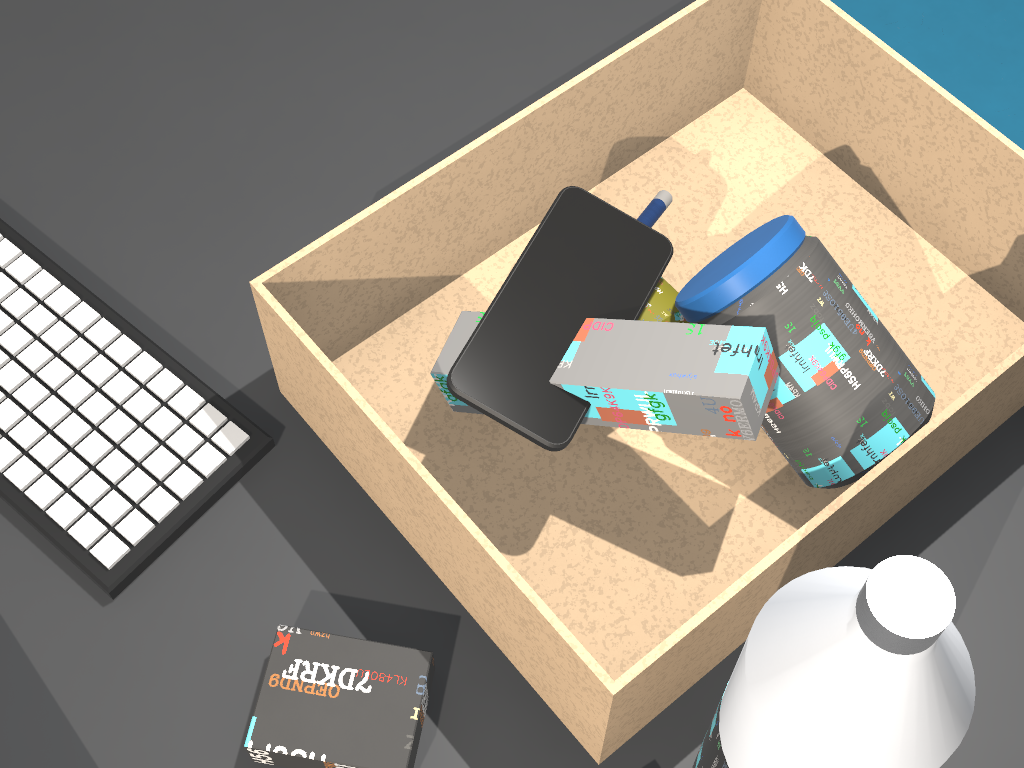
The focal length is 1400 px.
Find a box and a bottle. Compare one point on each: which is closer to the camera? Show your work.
Box: pixel (339, 702), depth ≈ 73.8 cm
Bottle: pixel (848, 675), depth ≈ 49.3 cm
Comparison: 49.3 < 73.8
Closer to the camera: bottle
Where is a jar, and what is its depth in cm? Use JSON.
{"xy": [818, 353], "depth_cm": 75.2}
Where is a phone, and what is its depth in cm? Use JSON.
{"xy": [550, 311], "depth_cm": 77.7}
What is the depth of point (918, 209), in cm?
91.2
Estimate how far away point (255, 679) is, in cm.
77.5
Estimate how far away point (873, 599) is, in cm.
46.9
